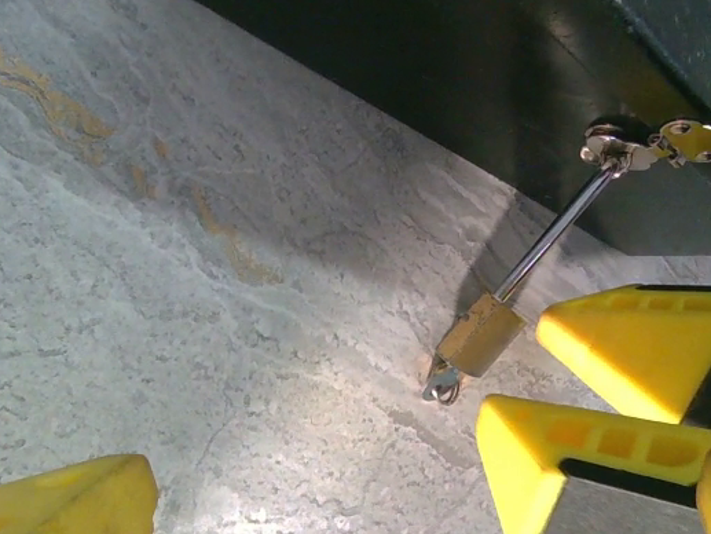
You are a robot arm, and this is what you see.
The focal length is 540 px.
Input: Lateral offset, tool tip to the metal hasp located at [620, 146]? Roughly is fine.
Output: right 0.05 m
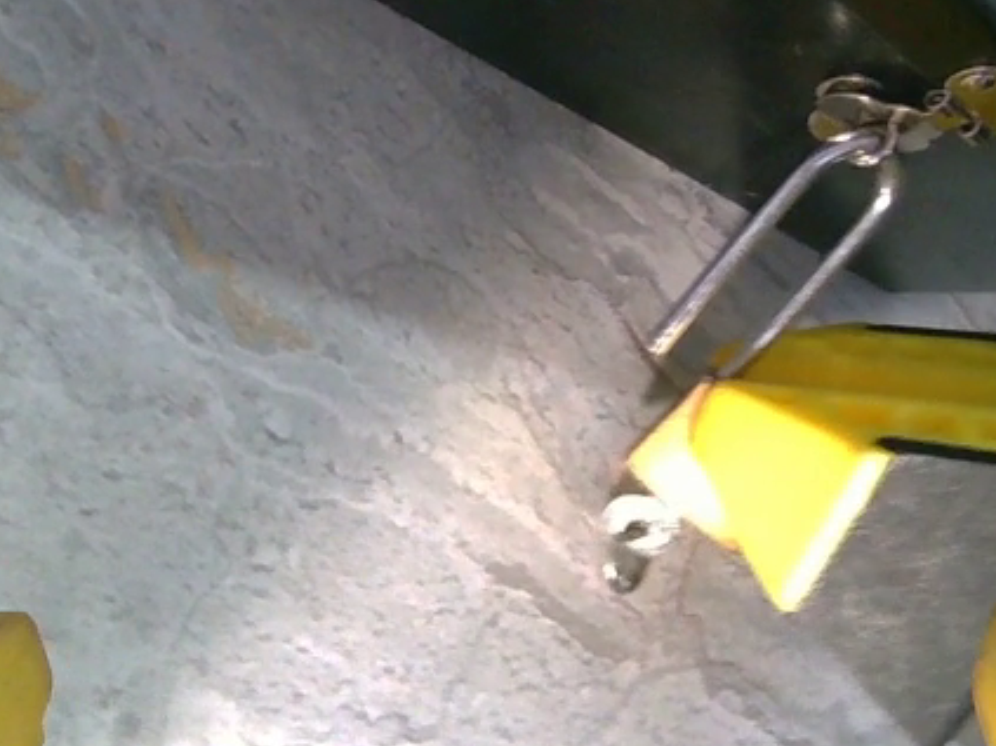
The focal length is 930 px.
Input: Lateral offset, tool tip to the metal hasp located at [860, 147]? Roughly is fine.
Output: right 0.06 m
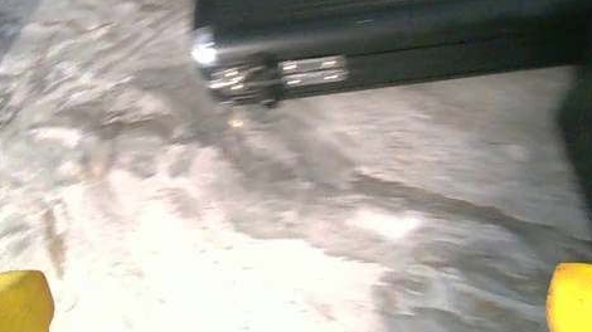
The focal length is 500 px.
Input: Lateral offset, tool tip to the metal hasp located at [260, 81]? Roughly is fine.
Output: left 0.02 m
